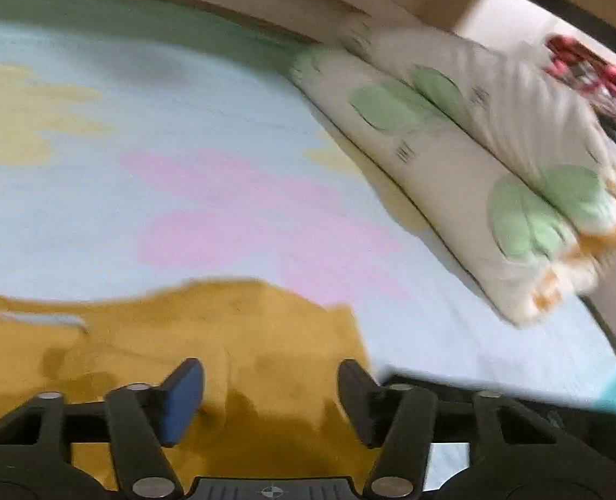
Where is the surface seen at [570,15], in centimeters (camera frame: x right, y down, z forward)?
(64.1, -57.4, 70.8)

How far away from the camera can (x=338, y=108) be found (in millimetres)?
639

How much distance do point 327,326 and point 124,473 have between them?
23.8 cm

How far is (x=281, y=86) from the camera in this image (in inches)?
28.09

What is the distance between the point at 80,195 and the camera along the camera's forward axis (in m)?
0.292

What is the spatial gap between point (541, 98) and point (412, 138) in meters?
0.192

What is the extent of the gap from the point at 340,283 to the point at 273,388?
0.490ft

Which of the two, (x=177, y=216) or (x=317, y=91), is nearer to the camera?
(x=177, y=216)

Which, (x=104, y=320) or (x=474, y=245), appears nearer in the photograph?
(x=104, y=320)

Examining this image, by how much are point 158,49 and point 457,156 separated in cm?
50.5

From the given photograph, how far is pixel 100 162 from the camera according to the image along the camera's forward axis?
33.2 centimetres

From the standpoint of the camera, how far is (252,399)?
0.227m

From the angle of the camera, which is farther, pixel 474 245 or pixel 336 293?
pixel 474 245

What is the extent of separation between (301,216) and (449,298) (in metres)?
0.192

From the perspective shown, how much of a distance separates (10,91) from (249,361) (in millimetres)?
401

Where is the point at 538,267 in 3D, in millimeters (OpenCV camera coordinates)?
(294, 17, 460)

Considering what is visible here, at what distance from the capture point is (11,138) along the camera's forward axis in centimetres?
29.8

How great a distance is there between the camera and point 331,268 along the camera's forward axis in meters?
0.378

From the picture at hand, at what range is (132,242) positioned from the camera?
28.5cm

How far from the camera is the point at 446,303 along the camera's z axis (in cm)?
43.7

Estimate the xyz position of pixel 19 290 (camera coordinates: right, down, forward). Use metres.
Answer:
(-0.180, 0.023, 0.209)

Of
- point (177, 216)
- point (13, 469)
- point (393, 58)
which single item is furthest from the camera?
point (393, 58)

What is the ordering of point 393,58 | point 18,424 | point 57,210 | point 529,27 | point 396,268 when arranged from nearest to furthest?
point 18,424, point 57,210, point 396,268, point 393,58, point 529,27
